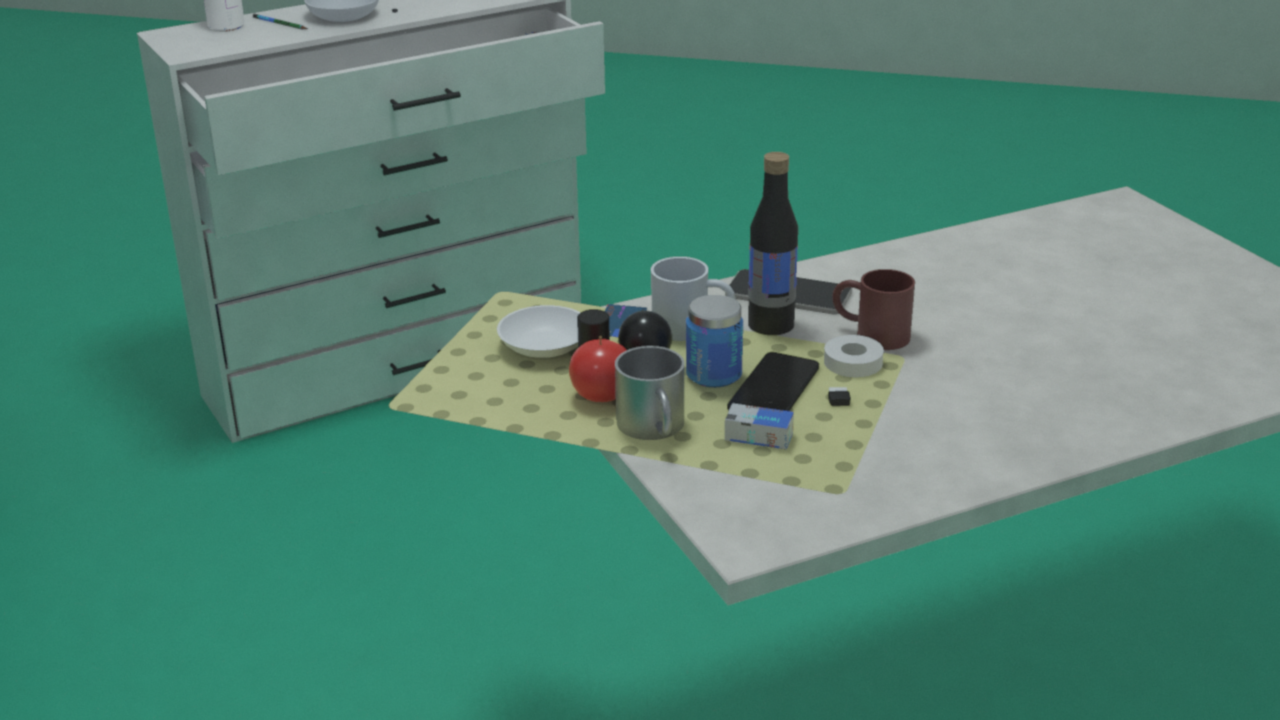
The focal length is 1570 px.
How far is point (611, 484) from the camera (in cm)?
276.5
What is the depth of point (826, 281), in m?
2.100
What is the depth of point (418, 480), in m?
2.783
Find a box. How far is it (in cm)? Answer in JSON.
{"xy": [759, 426], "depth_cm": 175.1}
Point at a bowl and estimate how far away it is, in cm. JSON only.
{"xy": [540, 330], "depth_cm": 199.6}
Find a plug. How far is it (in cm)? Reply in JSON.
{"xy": [839, 396], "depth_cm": 183.5}
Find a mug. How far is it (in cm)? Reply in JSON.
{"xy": [650, 392], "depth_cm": 174.6}
